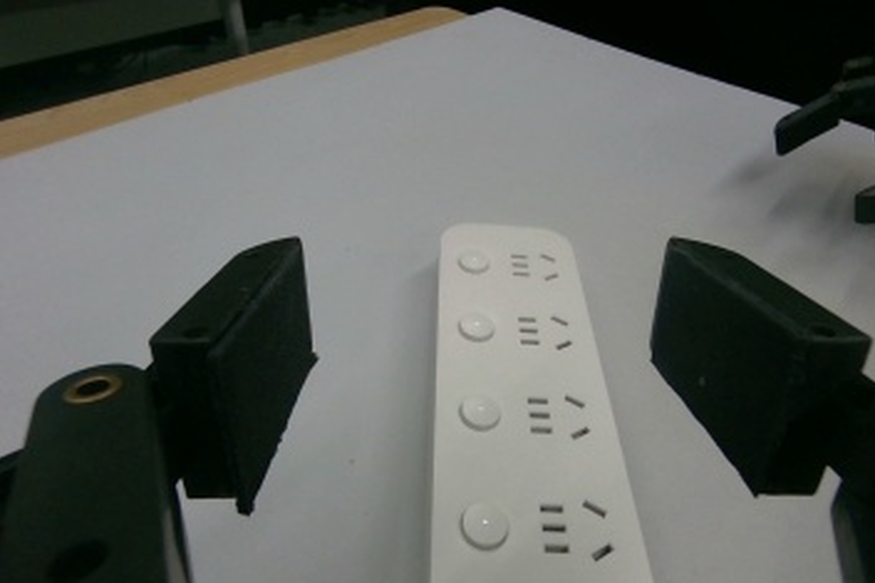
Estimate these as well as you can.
[request] Using the wrist camera's axes, express the position of the power strip at 536,522 relative to the round white button at 484,519 as left/right, up/down and forward/back distances. (Unit: inches)
[reply] 0.7 in to the right, 0.1 in down, 0.1 in forward
[request] Is a finger opening of 1 in too small for the round white button at 484,519? (Y/N)
[reply] N
